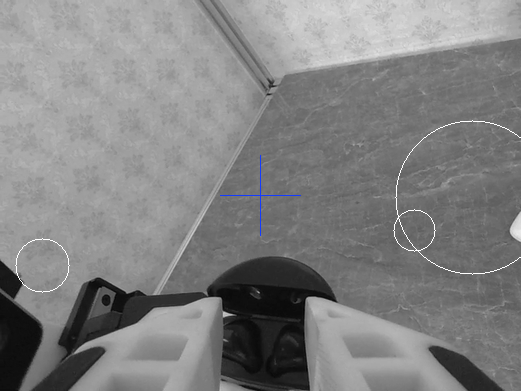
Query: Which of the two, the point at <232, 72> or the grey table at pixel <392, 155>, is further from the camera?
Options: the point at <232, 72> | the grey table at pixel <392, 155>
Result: the point at <232, 72>
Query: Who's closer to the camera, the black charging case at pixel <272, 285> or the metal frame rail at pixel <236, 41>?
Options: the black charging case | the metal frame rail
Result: the black charging case
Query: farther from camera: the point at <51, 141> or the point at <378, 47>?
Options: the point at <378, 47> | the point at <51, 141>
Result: the point at <378, 47>
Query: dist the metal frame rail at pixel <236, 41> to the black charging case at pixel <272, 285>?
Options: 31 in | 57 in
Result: 31 in
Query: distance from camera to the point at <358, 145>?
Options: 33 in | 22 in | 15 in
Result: 22 in
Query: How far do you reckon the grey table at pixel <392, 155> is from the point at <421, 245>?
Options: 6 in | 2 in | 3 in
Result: 6 in
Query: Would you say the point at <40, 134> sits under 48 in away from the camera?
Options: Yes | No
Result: Yes
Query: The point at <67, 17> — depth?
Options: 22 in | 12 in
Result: 22 in
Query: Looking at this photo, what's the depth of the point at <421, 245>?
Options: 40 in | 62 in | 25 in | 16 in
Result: 16 in
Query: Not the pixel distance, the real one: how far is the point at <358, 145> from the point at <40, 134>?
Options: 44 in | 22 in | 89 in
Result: 22 in
